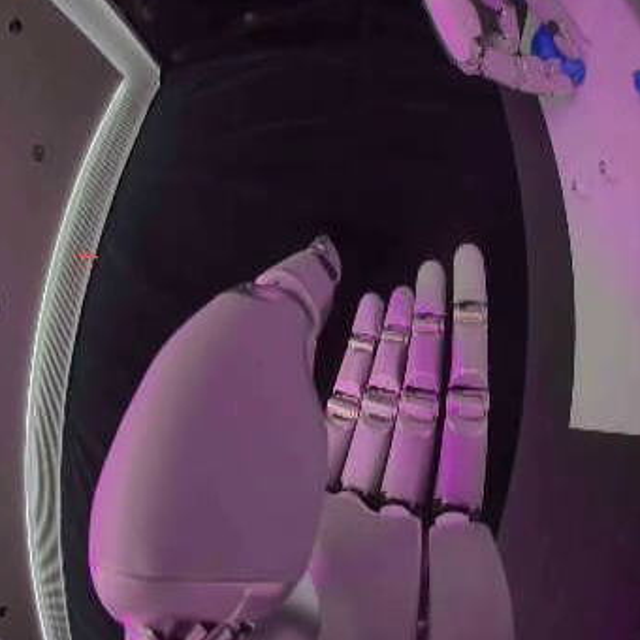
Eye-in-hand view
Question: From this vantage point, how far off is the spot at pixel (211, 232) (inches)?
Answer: 29.3 inches

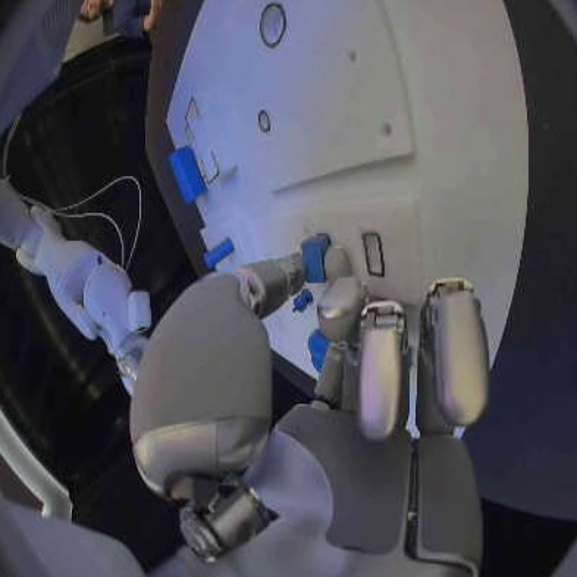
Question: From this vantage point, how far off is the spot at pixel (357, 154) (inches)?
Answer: 3.3 inches

